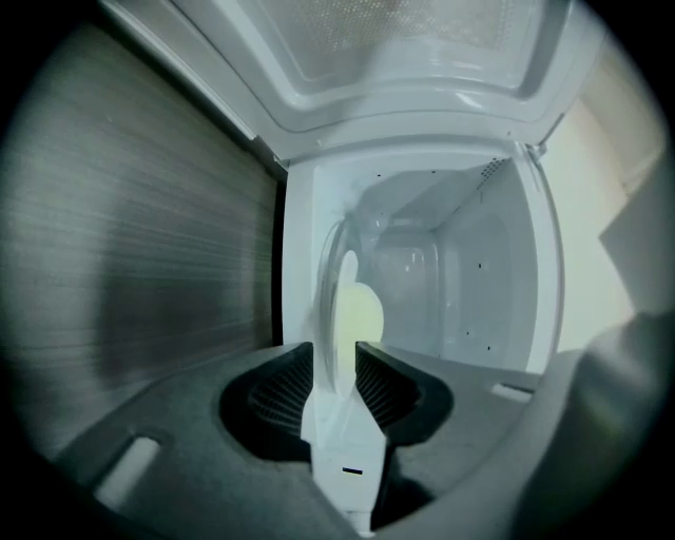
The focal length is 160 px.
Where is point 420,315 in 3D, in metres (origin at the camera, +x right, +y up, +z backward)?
(0.186, -0.107, -0.329)

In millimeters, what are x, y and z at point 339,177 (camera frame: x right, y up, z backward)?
(1, 91, -147)

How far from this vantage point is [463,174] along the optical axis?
12.8cm

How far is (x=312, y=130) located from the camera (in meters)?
0.095

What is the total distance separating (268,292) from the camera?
0.135 metres

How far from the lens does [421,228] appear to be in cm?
31.7

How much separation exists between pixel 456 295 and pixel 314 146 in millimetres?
316

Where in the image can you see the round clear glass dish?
(329, 297)

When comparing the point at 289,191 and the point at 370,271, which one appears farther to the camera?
the point at 370,271

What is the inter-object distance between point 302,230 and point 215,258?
0.219 feet

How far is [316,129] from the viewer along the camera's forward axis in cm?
9.4

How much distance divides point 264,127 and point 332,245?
4.44 inches

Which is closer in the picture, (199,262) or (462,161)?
(199,262)

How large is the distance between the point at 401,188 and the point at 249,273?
20.3cm

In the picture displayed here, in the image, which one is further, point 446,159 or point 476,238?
point 476,238

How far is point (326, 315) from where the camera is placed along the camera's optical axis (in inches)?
5.00

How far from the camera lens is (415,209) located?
25.2 cm

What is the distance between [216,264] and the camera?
0.089 metres
